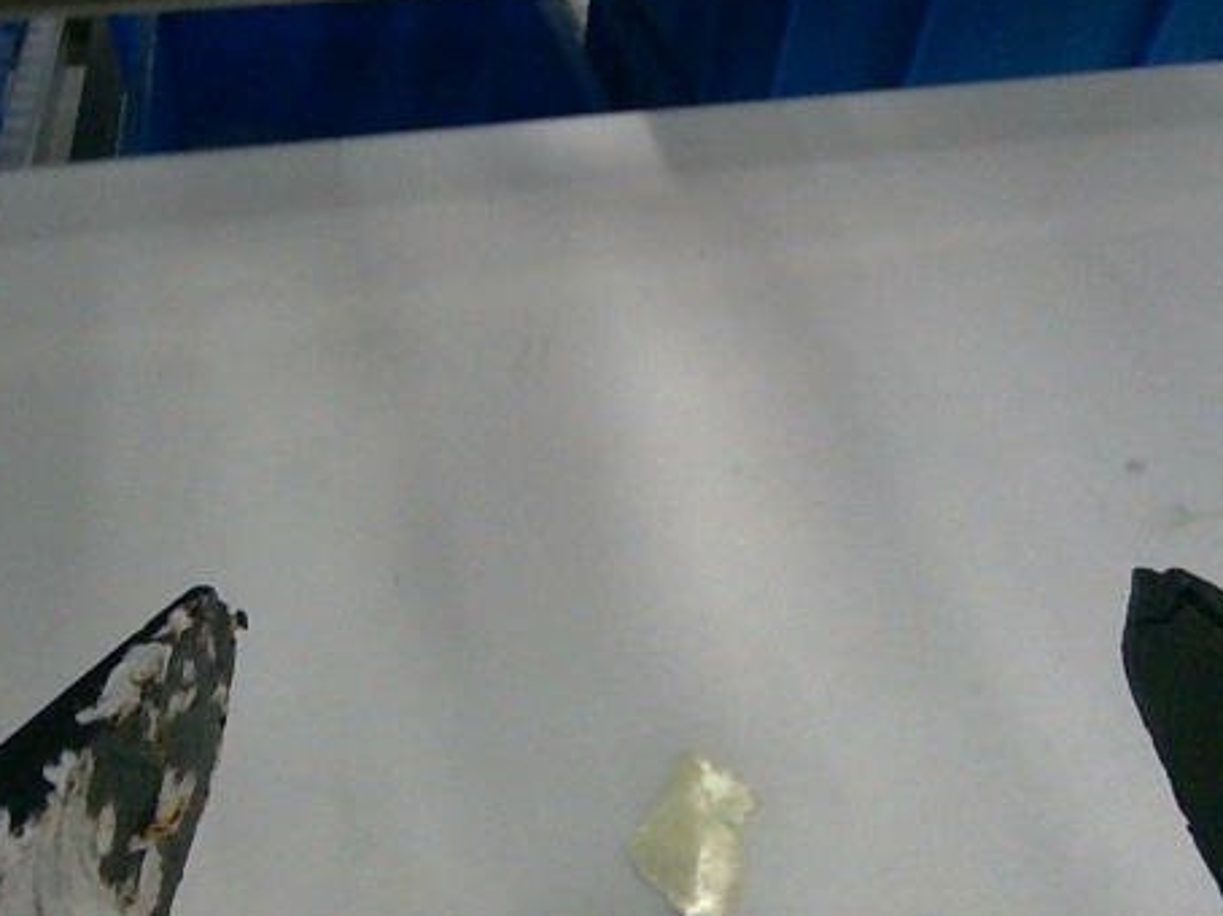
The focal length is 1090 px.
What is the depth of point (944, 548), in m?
0.295
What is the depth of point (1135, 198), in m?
0.393
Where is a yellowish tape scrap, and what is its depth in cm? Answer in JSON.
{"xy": [693, 839], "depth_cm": 24.1}
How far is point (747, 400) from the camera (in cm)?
32.0
